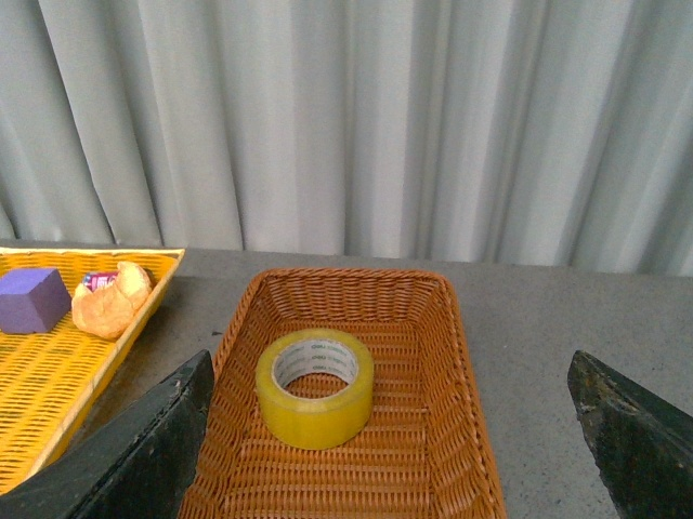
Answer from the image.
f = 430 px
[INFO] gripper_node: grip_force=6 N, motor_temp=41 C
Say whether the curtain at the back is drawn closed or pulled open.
Drawn closed
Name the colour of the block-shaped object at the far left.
The block-shaped object at the far left is purple.
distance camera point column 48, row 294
20.7 in
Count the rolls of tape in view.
There is one roll of tape in view.
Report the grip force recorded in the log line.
The recorded grip force is 6 N.
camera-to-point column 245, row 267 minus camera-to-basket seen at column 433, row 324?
7.3 in
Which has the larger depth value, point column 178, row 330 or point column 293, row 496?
Point column 178, row 330
